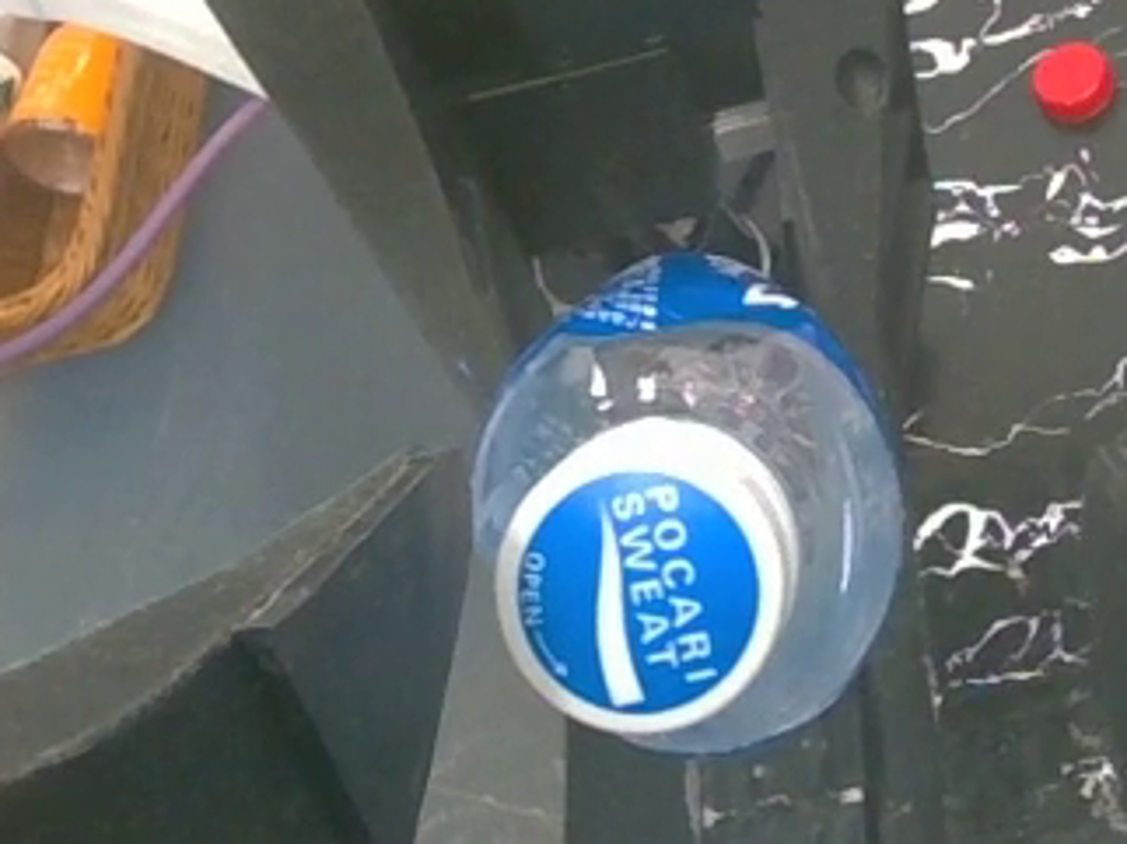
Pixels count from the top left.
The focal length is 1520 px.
With the camera as the reference point, is the blue cap at (642, 569) farther or closer than the red cap at (1072, 82)?
closer
If the robot picked up the red cap at (1072, 82), which way would it have to carry it in the image to reach the blue cap at (642, 569), down or up?
down
i need to know: does the blue-labelled bottle go farther from the camera or closer to the camera when it's moved to the red cap at (1072, 82)?
farther
From the camera's view, to reach the red cap at (1072, 82), which way must the blue cap at (642, 569) travel horizontally?
right
